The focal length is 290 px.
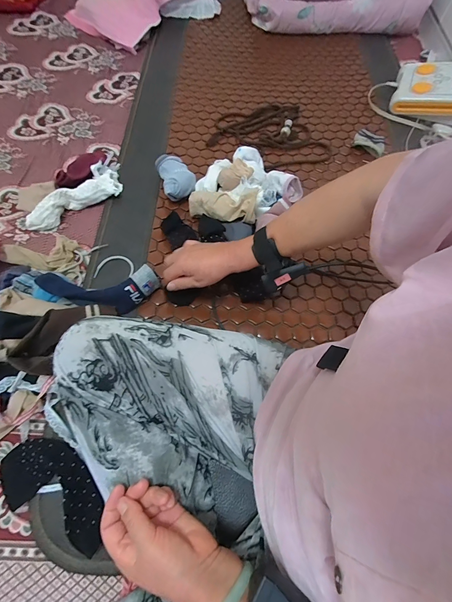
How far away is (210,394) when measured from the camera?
1.218 ft

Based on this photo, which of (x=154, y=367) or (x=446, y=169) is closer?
(x=446, y=169)

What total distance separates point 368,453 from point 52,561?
46.8cm

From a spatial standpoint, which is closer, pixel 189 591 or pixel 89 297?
pixel 189 591

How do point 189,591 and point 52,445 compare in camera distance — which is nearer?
point 189,591

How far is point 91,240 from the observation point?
61.0 cm

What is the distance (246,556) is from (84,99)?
43.17 inches

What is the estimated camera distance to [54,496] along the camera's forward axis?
15.63 inches

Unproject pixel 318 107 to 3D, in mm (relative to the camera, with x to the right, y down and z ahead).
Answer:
(260, -542, 807)

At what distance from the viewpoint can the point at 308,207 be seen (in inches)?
14.38

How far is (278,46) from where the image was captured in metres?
0.945

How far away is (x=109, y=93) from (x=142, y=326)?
0.812 meters

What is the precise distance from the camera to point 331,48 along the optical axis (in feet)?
3.051

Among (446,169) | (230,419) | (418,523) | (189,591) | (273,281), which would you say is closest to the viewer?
(418,523)

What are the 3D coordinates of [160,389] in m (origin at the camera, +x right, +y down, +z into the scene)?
(-0.083, 0.111, 0.363)

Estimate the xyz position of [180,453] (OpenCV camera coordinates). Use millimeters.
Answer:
(-61, 205, 386)

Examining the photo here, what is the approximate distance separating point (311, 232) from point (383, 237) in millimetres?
107

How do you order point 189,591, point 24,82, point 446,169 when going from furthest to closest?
point 24,82, point 189,591, point 446,169

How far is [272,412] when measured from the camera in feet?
1.151

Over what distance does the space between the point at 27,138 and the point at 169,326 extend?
0.736 meters

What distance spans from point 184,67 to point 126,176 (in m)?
0.482

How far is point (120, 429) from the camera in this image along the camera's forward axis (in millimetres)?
355

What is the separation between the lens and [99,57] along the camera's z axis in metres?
0.909
